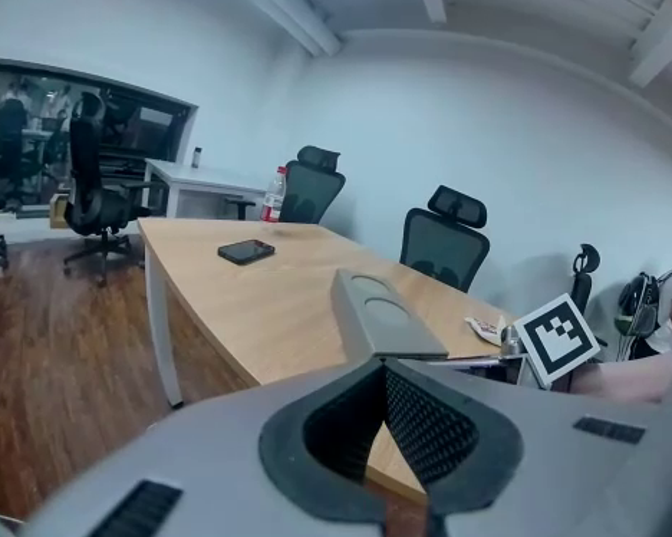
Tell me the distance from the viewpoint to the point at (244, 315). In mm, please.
328 mm

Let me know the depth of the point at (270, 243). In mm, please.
661 mm

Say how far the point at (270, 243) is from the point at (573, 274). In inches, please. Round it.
75 in

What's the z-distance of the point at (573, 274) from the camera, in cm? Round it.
99 cm

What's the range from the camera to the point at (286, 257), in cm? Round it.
59 cm

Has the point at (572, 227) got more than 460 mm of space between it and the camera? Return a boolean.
True

